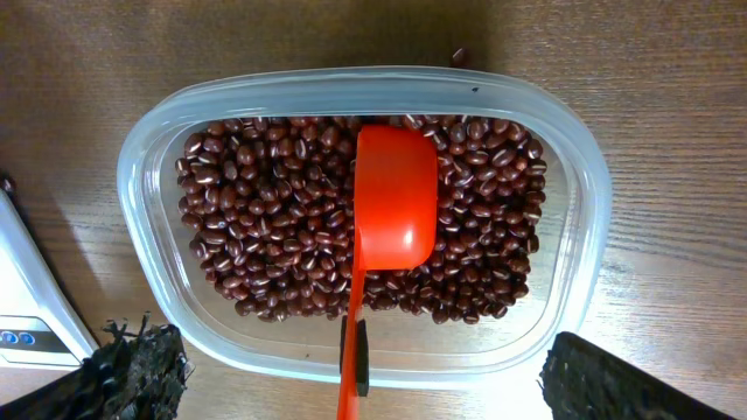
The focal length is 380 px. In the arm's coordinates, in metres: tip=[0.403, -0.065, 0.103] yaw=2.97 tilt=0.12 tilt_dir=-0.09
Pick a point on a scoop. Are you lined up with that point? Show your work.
Scoop: pixel (395, 159)
Where the gripper would land: (385, 250)
Error right in the image ≈ 0.002 m
Error up in the image ≈ 0.032 m
Image right, in the arm's axes = (cos(yaw), sin(yaw)) = (cos(2.97), sin(2.97)) = (-0.985, 0.171)
Image up, in the arm's axes = (-sin(yaw), cos(yaw)) = (-0.171, -0.985)
Move = error right × image right + error up × image up = 0.002 × (-0.985, 0.171) + 0.032 × (-0.171, -0.985) = (-0.007, -0.031) m
Target = tip + move = (0.403, -0.065) + (-0.007, -0.031) = (0.396, -0.096) m
Distance to move = √((-0.007)² + (-0.031)²) = 0.032 m
Lined up (within 0.02 m)? 0.032 ≥ 0.02, so no
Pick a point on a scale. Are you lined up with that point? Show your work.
Scale: pixel (48, 342)
Where the gripper would land: (385, 250)
Error right in the image ≈ -0.239 m
Error up in the image ≈ -0.126 m
Image right, in the arm's axes = (cos(yaw), sin(yaw)) = (cos(2.97), sin(2.97)) = (-0.985, 0.171)
Image up, in the arm's axes = (-sin(yaw), cos(yaw)) = (-0.171, -0.985)
Move = error right × image right + error up × image up = -0.239 × (-0.985, 0.171) + (-0.126) × (-0.171, -0.985) = (0.257, 0.083) m
Target = tip + move = (0.403, -0.065) + (0.257, 0.083) = (0.660, 0.018) m
Distance to move = √(0.257² + 0.083²) = 0.270 m
Lined up (within 0.02 m)? 0.270 ≥ 0.02, so no
